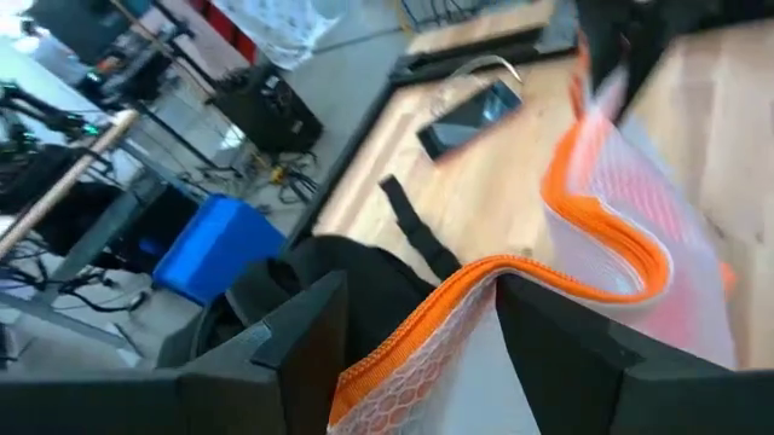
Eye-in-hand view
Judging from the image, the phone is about 14.9 cm long.
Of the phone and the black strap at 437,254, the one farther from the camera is the phone.
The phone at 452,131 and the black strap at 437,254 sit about 20.8 cm from each other.
